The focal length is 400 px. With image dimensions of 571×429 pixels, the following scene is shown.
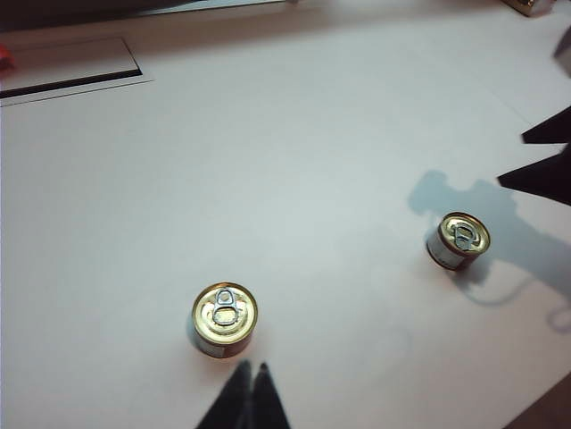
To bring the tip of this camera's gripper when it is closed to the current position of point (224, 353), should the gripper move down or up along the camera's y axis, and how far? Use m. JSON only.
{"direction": "down", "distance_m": 0.080}

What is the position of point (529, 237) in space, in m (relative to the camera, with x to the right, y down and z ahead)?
(0.295, 0.027, 0.508)

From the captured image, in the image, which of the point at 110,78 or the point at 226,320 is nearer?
the point at 226,320

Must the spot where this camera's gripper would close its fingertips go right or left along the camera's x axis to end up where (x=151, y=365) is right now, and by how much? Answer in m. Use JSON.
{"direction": "left", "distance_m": 0.110}

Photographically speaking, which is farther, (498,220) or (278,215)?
(498,220)

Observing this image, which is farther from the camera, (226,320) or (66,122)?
(66,122)

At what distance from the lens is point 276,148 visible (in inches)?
20.73

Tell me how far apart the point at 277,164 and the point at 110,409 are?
0.313 metres

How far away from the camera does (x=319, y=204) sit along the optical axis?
482mm

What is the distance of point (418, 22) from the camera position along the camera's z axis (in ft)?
2.645

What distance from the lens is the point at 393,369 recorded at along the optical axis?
377mm

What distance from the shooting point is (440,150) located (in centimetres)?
58.1

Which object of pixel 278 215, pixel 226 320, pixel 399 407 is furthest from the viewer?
pixel 278 215

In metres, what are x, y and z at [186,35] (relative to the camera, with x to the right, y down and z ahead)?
(-0.168, -0.285, 0.643)

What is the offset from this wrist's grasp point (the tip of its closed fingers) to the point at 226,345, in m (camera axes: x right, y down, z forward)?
(-0.045, 0.067, 0.232)

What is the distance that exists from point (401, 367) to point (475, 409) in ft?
0.237

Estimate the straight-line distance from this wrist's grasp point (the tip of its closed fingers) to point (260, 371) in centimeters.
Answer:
28.0

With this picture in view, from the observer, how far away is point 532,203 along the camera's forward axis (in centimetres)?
54.6

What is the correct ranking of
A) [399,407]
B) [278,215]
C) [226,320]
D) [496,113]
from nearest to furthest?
[226,320], [399,407], [278,215], [496,113]

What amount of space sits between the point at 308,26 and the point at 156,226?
490mm

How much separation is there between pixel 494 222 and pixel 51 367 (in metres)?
0.499

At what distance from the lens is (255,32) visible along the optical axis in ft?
2.243

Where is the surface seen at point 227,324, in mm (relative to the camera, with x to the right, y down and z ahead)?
(-52, 87, 325)

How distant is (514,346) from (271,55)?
1.718 ft

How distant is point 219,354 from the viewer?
0.348 meters

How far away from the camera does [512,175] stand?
0.369 metres

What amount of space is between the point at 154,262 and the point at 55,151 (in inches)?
7.43
